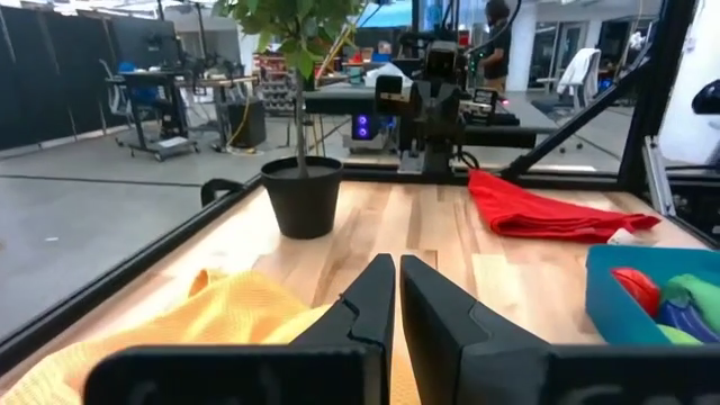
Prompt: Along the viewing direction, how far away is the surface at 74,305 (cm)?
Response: About 37.1 centimetres from the camera.

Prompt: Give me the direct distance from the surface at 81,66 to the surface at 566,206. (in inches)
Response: Close to 197.9 inches.

